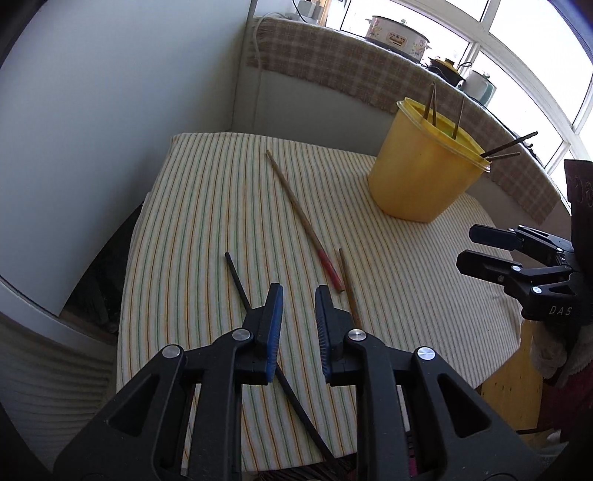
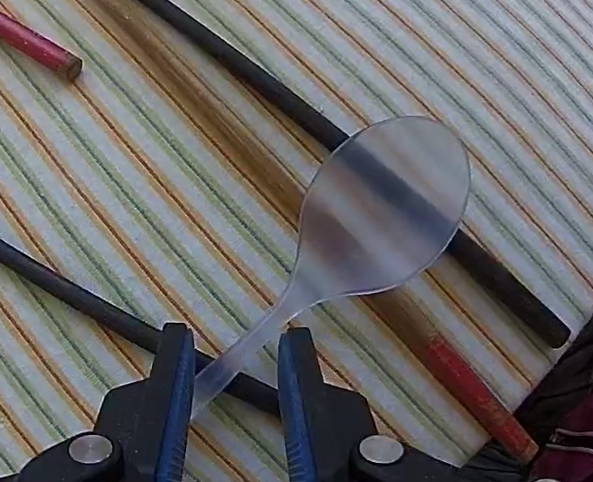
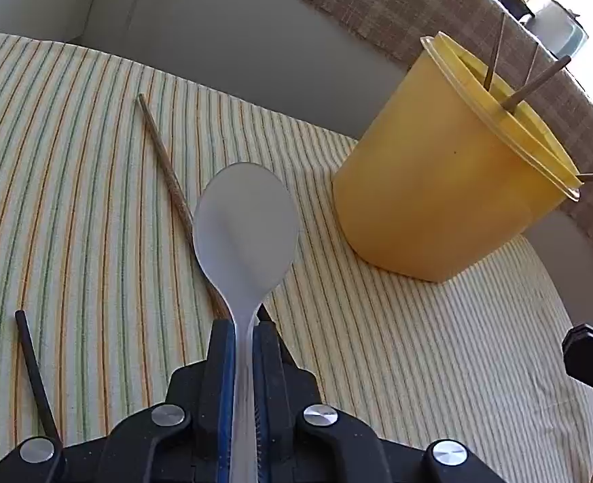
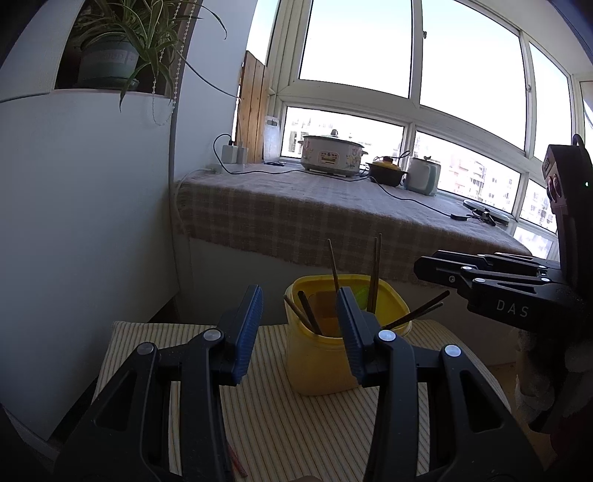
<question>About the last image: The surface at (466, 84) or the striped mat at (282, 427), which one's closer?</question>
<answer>The striped mat at (282, 427) sits closer.</answer>
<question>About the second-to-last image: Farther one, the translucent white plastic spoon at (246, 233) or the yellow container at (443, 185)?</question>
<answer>The yellow container is the farther one.</answer>
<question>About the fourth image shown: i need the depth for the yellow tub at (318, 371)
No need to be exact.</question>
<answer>That's 22 cm.</answer>
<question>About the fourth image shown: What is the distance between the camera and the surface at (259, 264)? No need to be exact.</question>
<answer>49 cm.</answer>
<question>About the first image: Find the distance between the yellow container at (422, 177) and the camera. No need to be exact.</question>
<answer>It's 23 cm away.</answer>
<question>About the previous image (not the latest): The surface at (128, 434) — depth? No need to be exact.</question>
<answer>6 cm or so.</answer>
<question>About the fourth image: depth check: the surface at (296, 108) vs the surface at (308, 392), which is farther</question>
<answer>The more distant is the surface at (296, 108).</answer>
